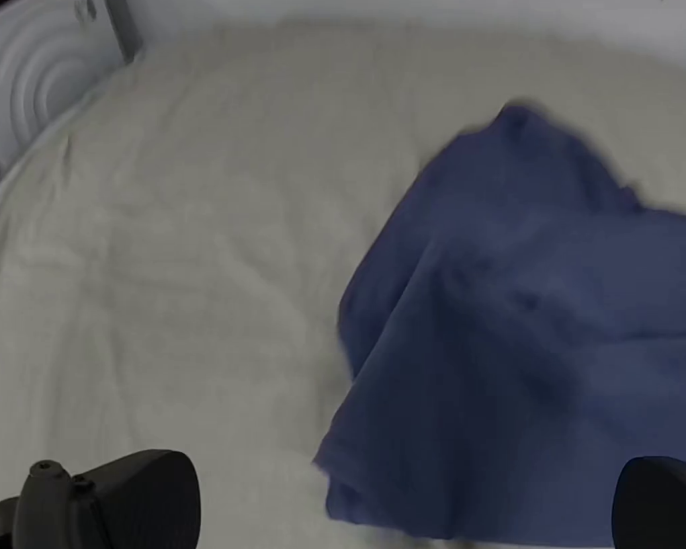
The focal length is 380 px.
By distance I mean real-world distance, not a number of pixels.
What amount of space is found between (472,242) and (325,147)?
0.696 ft

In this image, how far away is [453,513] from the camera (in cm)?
18.1

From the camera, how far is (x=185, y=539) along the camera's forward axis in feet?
0.24

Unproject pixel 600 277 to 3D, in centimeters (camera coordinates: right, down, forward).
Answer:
(19.6, 0.3, 24.8)

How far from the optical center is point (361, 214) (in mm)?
339

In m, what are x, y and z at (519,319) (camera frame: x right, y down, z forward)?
(0.118, 0.031, 0.237)

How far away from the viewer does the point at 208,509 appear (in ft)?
0.70

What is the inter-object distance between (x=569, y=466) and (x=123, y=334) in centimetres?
35.0

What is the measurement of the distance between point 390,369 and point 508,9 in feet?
3.09

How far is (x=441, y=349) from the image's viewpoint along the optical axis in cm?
23.4

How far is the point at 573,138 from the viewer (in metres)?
0.33

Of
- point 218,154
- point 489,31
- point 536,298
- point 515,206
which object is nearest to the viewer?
point 536,298

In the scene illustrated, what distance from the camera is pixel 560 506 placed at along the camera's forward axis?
6.68 inches

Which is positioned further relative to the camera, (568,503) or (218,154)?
(218,154)

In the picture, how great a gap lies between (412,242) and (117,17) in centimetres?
138.4

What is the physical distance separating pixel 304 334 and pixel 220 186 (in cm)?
21.1

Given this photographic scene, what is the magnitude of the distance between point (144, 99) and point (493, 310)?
2.279 feet

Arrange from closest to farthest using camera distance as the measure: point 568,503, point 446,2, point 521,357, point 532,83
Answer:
point 568,503
point 521,357
point 532,83
point 446,2

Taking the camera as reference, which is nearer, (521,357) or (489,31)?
(521,357)

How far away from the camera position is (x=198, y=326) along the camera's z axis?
0.30m

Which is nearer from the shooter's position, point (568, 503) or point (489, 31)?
point (568, 503)

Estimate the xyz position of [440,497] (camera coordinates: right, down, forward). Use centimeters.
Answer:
(5.0, 12.5, 18.5)

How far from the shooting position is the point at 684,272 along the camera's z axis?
237 millimetres
